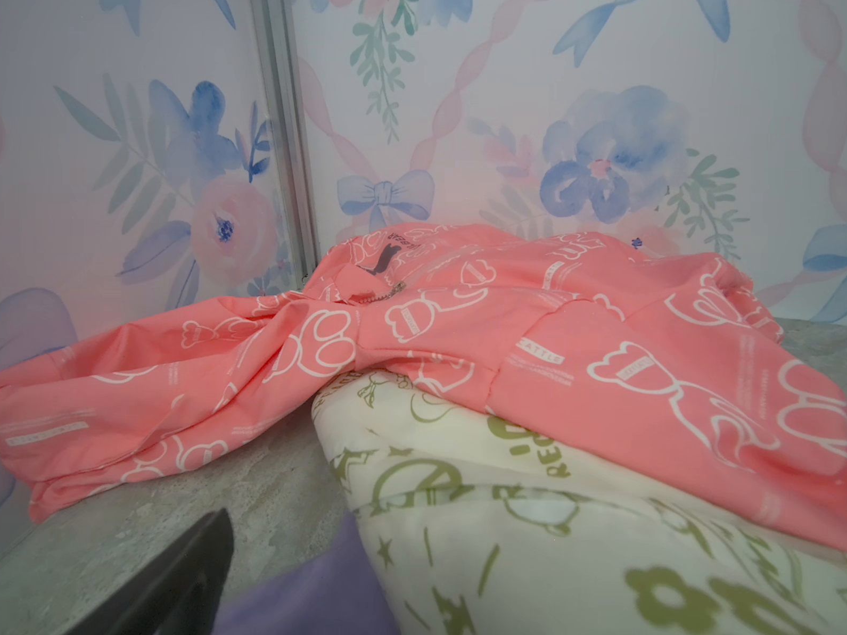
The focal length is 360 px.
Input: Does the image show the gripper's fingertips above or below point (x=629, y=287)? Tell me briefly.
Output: In the image, the gripper's fingertips are below point (x=629, y=287).
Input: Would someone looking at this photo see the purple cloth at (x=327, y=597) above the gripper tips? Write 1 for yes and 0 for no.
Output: 0.
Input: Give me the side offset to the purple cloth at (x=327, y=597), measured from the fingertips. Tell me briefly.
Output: Roughly 36 mm to the left.
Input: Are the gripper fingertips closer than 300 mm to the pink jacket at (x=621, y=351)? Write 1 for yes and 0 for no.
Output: 1
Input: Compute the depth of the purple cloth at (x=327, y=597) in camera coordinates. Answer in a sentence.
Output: It's 177 mm away.
